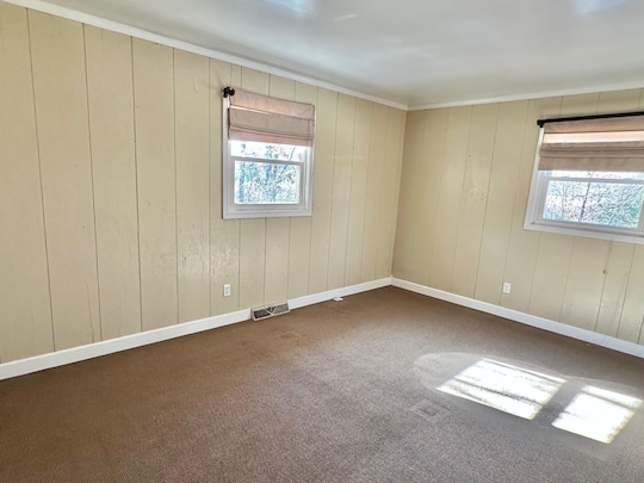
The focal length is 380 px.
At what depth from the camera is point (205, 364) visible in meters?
2.85

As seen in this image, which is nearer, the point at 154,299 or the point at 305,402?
the point at 305,402

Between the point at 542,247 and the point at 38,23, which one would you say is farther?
the point at 542,247

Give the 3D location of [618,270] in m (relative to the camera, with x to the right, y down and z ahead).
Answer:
(2.68, 0.26, 3.46)

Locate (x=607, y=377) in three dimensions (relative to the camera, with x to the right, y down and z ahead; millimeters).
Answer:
(2225, 1062, 2967)

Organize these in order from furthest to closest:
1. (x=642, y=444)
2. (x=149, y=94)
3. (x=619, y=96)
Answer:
(x=619, y=96) > (x=149, y=94) > (x=642, y=444)

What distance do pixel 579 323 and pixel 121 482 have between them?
13.0 feet

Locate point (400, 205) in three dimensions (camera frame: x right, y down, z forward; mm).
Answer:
(1048, -479, 5129)

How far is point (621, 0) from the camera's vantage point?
1.97 metres

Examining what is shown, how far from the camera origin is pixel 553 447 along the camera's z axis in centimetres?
213

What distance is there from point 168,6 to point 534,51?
2.54 m

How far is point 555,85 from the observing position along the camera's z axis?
11.8ft

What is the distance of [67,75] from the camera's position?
2.51 m

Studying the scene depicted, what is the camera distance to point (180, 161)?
10.2 ft

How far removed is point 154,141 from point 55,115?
643 millimetres

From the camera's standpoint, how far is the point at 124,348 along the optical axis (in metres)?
3.00

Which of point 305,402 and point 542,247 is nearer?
point 305,402

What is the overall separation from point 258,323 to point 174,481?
198 centimetres

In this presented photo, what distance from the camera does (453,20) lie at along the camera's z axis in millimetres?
2342

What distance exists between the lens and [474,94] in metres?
4.19

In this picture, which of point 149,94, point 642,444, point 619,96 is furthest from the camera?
point 619,96

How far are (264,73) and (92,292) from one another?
2.35m

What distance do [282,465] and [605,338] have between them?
10.8 feet
